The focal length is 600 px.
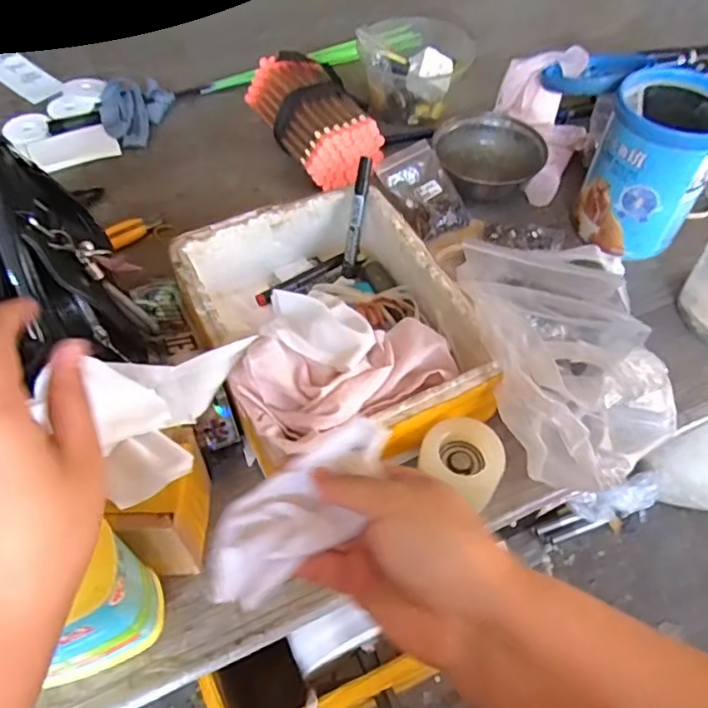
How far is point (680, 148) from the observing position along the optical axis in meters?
0.61

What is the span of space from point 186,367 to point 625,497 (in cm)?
114.2

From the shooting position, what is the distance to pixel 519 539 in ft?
4.30

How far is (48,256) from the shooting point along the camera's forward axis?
18.08 inches

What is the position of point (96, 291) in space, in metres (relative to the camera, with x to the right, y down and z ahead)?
(-0.216, -0.052, 0.506)

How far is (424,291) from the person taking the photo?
0.61 metres

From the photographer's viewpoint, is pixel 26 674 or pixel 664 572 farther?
pixel 664 572

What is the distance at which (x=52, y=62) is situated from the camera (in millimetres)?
970

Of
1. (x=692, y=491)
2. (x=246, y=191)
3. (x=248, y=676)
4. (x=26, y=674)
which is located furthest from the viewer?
(x=692, y=491)

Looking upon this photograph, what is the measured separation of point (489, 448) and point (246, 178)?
1.698ft

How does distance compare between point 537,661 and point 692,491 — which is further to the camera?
point 692,491

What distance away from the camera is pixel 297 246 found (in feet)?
2.18

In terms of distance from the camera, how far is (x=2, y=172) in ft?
1.52

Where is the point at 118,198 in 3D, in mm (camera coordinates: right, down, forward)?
(-312, -206, 800)

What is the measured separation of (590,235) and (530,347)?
30.7cm

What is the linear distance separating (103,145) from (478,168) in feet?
1.71

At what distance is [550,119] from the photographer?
2.711 feet

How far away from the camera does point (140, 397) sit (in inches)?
18.54

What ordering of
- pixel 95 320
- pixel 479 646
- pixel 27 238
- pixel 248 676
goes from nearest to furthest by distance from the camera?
pixel 479 646 < pixel 27 238 < pixel 95 320 < pixel 248 676

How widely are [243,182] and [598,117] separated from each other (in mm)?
456

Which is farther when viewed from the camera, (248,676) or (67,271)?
(248,676)

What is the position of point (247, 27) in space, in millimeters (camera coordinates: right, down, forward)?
(-183, -564, 1040)

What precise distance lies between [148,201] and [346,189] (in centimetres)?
30.4
